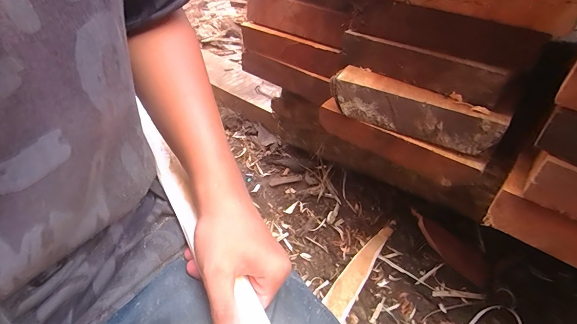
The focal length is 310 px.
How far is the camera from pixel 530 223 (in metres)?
0.288

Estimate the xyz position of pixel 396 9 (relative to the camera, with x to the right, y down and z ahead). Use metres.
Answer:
(0.116, -0.165, 0.331)

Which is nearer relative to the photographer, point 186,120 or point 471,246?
point 186,120

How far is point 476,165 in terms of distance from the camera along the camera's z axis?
0.327m

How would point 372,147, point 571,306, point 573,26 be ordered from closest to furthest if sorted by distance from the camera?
point 573,26
point 372,147
point 571,306

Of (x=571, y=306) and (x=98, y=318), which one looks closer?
(x=98, y=318)

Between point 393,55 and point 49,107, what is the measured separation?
1.088ft

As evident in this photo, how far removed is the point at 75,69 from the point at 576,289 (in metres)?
0.678

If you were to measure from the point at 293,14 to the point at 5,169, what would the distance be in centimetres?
40.0

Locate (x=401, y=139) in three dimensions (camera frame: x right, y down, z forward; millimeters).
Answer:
(133, -27, 361)

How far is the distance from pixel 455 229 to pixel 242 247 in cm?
42.7

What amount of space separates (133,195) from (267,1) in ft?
1.241

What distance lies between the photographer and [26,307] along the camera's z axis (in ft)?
0.604

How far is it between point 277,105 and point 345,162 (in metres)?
0.174

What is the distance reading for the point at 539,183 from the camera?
0.896ft

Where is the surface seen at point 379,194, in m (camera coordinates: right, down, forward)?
(0.171, 0.062, 0.580)

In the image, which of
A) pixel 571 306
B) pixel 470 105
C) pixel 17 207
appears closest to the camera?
pixel 17 207

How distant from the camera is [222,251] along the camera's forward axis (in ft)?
0.776

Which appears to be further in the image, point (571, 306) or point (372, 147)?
point (571, 306)

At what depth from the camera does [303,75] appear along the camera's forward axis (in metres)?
0.477

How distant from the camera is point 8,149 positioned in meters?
0.160

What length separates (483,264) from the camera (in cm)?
49.2

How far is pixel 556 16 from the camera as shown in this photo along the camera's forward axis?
23.7 centimetres
